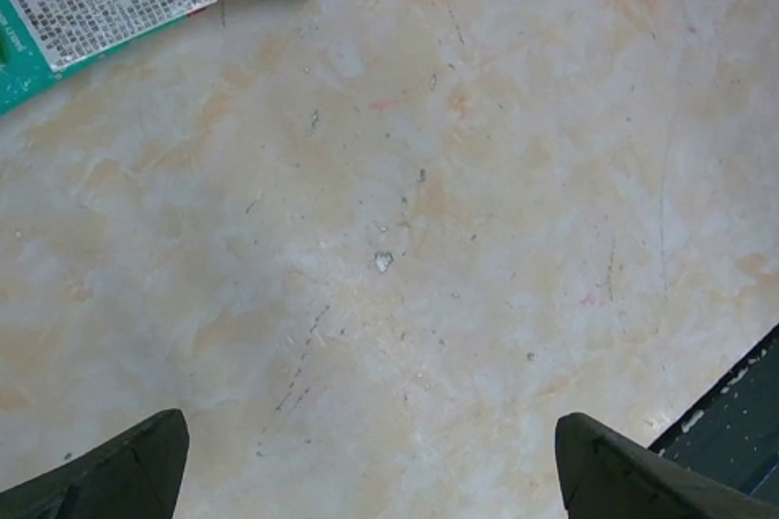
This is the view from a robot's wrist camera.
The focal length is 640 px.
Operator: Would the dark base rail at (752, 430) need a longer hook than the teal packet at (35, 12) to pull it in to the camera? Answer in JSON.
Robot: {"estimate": "yes"}
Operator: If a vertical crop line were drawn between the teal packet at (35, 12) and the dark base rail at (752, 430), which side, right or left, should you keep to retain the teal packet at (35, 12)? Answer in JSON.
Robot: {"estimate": "left"}
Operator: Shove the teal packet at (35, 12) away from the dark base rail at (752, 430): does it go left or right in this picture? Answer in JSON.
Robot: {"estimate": "left"}
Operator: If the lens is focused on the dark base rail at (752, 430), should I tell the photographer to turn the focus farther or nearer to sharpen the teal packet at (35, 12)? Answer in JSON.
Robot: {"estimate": "nearer"}
